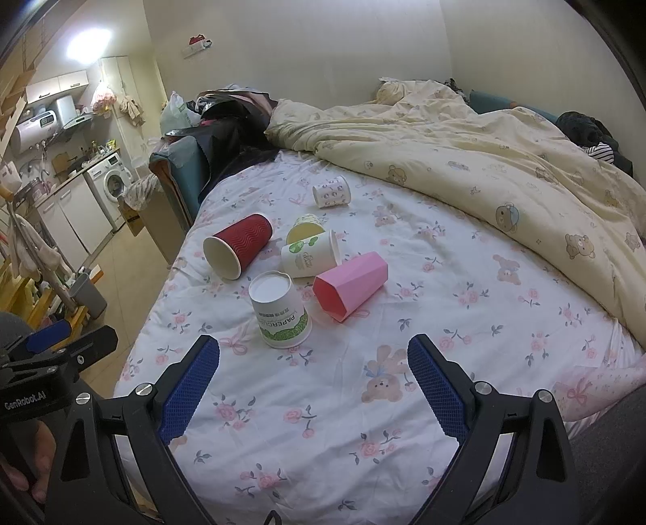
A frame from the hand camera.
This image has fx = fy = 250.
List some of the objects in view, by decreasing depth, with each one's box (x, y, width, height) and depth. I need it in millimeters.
- white plastic bag: [160, 91, 41, 43]; 933 mm
- white patterned paper cup: [313, 176, 38, 32]; 526 mm
- white green paper cup: [286, 214, 39, 30]; 393 mm
- red paper cup: [203, 214, 70, 66]; 381 mm
- white green paper cup: [281, 230, 60, 48]; 355 mm
- pink plastic cup: [313, 252, 75, 70]; 293 mm
- white green paper cup: [248, 271, 64, 78]; 285 mm
- cream bear-print quilt: [115, 151, 531, 374]; 216 mm

